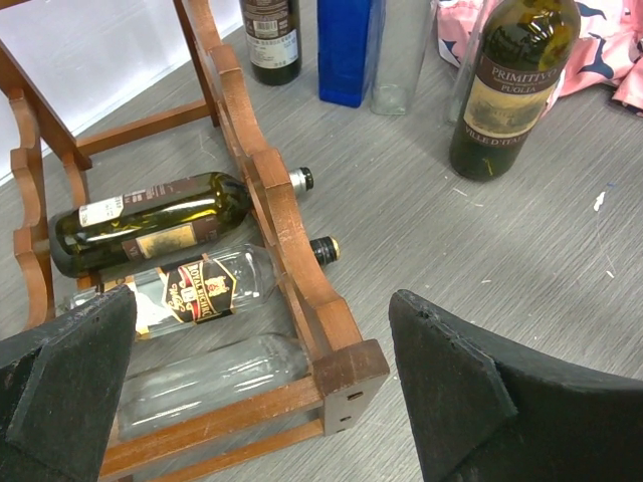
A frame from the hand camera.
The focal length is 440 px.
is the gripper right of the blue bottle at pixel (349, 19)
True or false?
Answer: False
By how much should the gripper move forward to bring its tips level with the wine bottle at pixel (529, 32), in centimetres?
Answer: 27.4 centimeters
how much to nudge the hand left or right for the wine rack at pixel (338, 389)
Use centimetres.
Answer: 3.0 centimeters to the right
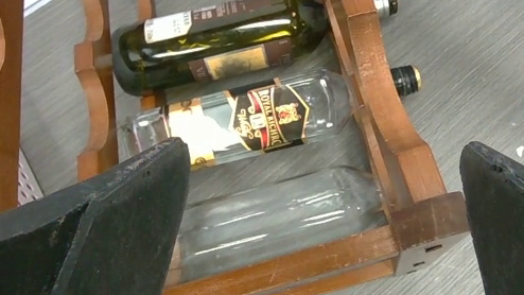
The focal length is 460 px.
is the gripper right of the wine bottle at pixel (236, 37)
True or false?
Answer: True
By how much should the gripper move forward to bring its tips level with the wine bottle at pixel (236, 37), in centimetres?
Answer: 24.4 centimeters
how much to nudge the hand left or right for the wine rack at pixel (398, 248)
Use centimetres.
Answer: 2.9 centimeters to the right
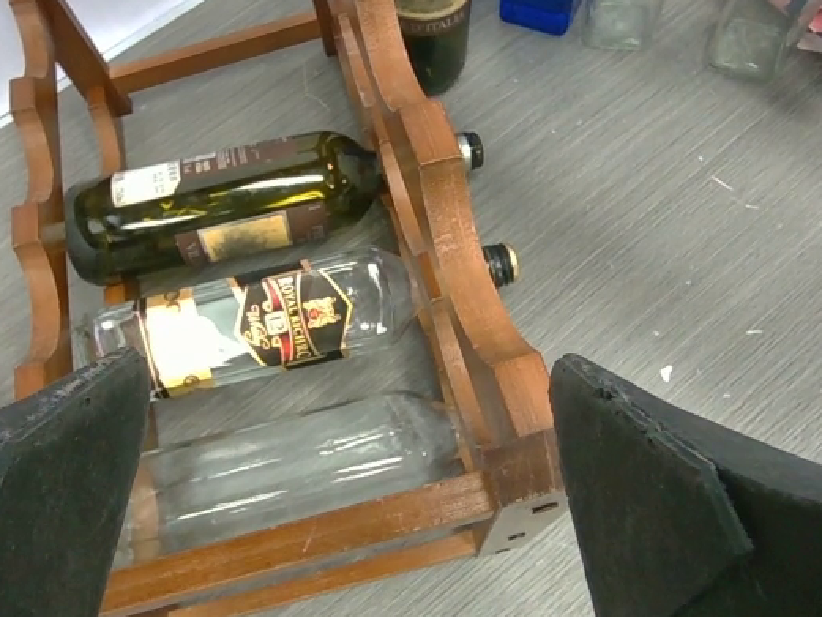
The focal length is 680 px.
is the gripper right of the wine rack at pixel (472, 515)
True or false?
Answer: False
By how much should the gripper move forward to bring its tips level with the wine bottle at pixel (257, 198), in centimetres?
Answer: 24.9 centimeters
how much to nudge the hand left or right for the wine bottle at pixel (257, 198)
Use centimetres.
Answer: 6.3 centimeters to the left
